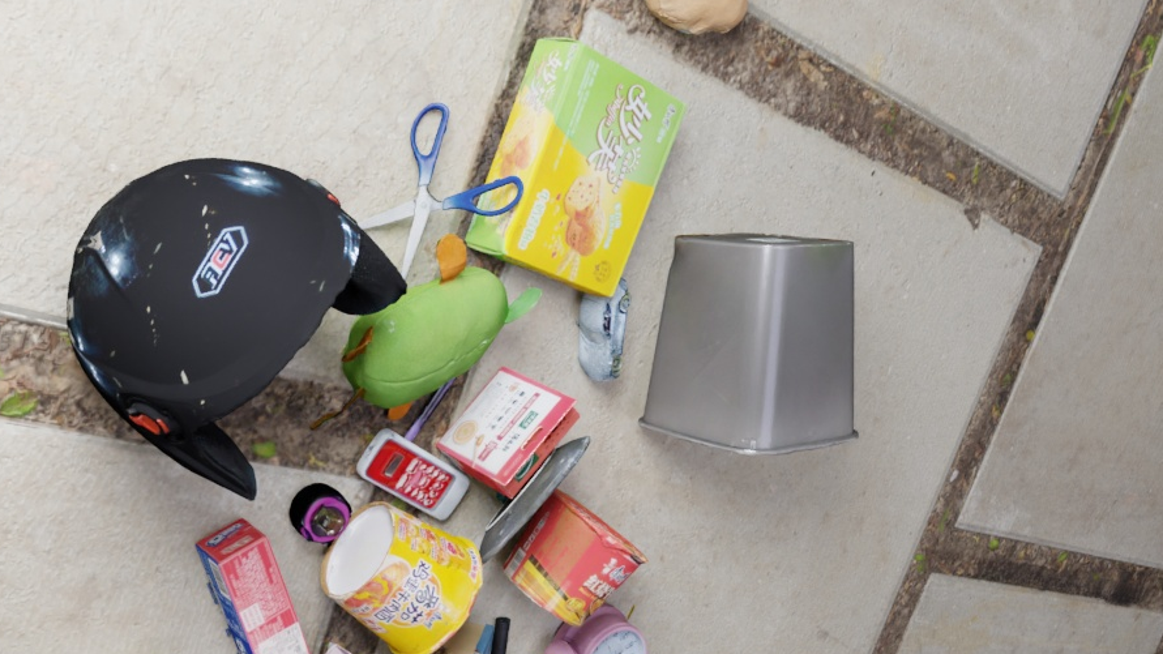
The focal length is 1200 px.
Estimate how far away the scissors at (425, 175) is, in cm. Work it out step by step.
Edges: (504, 177), (403, 278)
Real size across the view ≈ 13.2 cm
Size in pixels = √((504 - 403)² + (278 - 177)²) = 143 px
Distance from the camera = focal length × real size / size in pixels = 1200 × 13.2 / 143 = 110.8 cm
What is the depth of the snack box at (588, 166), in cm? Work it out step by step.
Edges: (616, 62), (536, 271)
Real size across the view ≈ 22.0 cm
Size in pixels = √((616 - 536)² + (271 - 62)²) = 224 px
Distance from the camera = focal length × real size / size in pixels = 1200 × 22.0 / 224 = 117.9 cm
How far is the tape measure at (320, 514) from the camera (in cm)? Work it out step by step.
Edges: (297, 492), (340, 534)
Real size across the view ≈ 5.9 cm
Size in pixels = √((340 - 297)² + (534 - 492)²) = 60 px
Distance from the camera = focal length × real size / size in pixels = 1200 × 5.9 / 60 = 118.0 cm
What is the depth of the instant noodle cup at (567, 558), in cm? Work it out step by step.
Edges: (526, 526), (611, 593)
Real size across the view ≈ 12.0 cm
Size in pixels = √((611 - 526)² + (593 - 526)²) = 108 px
Distance from the camera = focal length × real size / size in pixels = 1200 × 12.0 / 108 = 133.3 cm
